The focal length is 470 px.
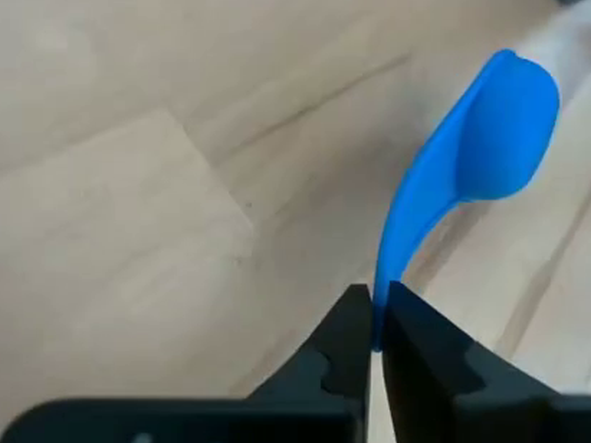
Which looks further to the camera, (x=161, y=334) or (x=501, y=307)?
(x=501, y=307)

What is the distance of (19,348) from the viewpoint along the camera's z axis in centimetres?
9.6

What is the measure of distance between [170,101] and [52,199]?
1.60 inches

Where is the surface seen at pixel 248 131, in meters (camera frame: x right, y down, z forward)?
(-0.014, -0.027, 0.138)

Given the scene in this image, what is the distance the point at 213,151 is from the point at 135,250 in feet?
0.117

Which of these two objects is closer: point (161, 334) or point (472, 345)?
point (472, 345)

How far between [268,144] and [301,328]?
55mm

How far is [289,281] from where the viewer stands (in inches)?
5.19

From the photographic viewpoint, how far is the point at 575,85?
0.891ft

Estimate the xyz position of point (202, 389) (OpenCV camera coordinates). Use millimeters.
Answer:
(-22, 40, 111)

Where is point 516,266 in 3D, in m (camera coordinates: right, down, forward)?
(0.093, 0.019, 0.189)

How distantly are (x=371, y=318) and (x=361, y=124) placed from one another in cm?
9.7

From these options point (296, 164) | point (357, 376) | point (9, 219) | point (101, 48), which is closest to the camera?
point (357, 376)

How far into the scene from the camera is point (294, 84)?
15.3 cm

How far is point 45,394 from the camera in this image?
0.096 m

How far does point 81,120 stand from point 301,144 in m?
0.063

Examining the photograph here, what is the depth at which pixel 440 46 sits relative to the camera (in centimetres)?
20.5

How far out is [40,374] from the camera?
0.316 feet

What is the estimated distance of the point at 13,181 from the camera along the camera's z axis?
0.104 metres

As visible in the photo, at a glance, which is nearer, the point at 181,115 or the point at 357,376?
the point at 357,376

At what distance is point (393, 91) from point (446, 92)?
0.034 m

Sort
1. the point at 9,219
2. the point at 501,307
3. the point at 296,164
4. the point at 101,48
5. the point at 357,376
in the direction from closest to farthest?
the point at 357,376, the point at 9,219, the point at 101,48, the point at 296,164, the point at 501,307

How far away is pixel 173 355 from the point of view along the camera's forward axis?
0.362 feet
